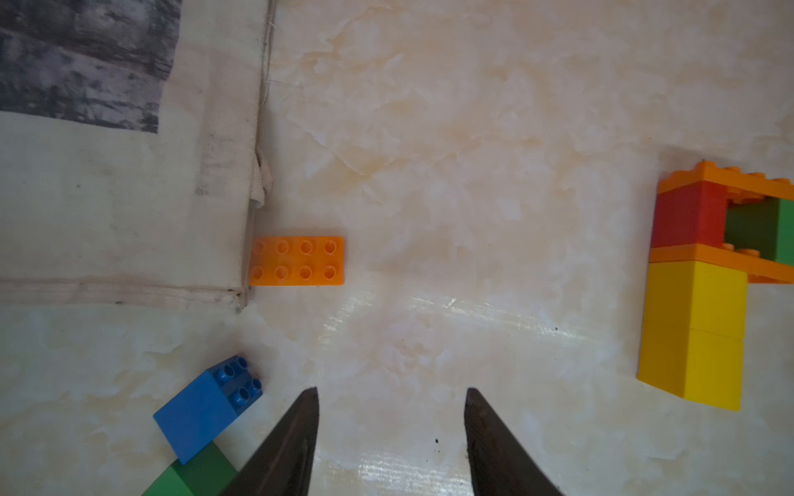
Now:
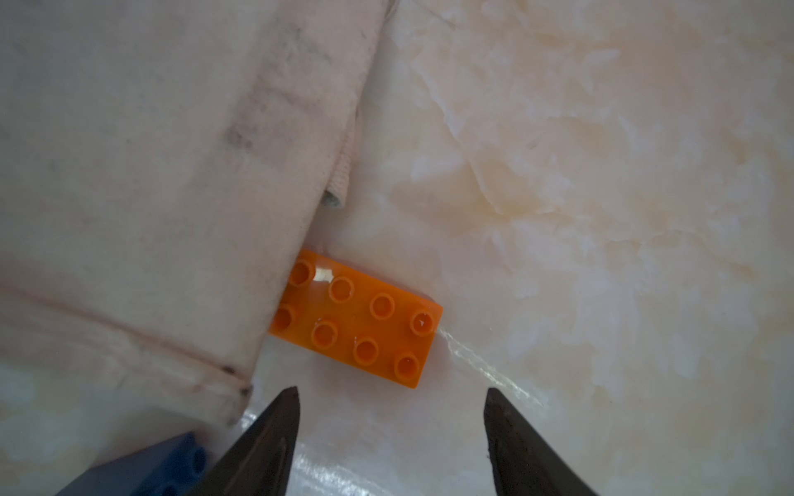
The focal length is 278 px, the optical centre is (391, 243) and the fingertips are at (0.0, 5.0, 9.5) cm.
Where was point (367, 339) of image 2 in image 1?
[303, 267]
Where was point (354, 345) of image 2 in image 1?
[297, 272]
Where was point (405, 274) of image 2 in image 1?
[320, 229]
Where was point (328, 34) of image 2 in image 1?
[228, 129]
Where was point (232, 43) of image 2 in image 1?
[186, 154]
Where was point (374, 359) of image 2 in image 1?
[310, 276]
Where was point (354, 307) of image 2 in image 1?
[291, 253]
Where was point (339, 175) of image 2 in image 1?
[255, 190]
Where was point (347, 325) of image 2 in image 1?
[291, 263]
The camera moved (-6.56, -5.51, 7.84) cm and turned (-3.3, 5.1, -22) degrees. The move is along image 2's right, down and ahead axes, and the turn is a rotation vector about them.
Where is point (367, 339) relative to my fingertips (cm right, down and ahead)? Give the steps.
Same point in image 1: (303, 267)
Lens distortion: small
With the camera's turn undone = (303, 267) rotated by (3.3, -5.1, 22) degrees = (276, 211)
Shift in y = 211 - 339 = -128 px
Pixels from centre = 211 - 243 = -32 px
Depth = (focal length * move down - pixels from centre * move ahead) / shift = (278 * (-5.51) - (-32) * 7.84) / (-128) = (-1531.78 - (-250.88)) / (-128) = -1280.9 / (-128) = 10.0 cm
Right of the camera: about -0.9 cm
Down from the camera: about 3.3 cm
From the fingertips = (right, down, depth) - fingertips = (-0.9, 3.3, 10.0) - (0.0, 5.0, 9.5) = (-0.9, -1.7, 0.5) cm
Between the fingers? maybe
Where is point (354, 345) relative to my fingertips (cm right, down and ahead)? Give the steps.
Same point in image 1: (297, 272)
Lens distortion: small
With the camera's turn undone = (297, 272) rotated by (3.3, -5.1, 22) degrees = (268, 214)
Shift in y = 214 - 345 = -131 px
Pixels from centre = 214 - 243 = -29 px
Depth = (focal length * move down - pixels from centre * move ahead) / shift = (278 * (-5.51) - (-29) * 7.84) / (-131) = (-1531.78 - (-227.36)) / (-131) = -1304.42 / (-131) = 10.0 cm
Right of the camera: about -1.3 cm
Down from the camera: about 3.4 cm
From the fingertips = (right, down, depth) - fingertips = (-1.3, 3.4, 10.0) - (0.0, 5.0, 9.5) = (-1.3, -1.6, 0.5) cm
Between the fingers? maybe
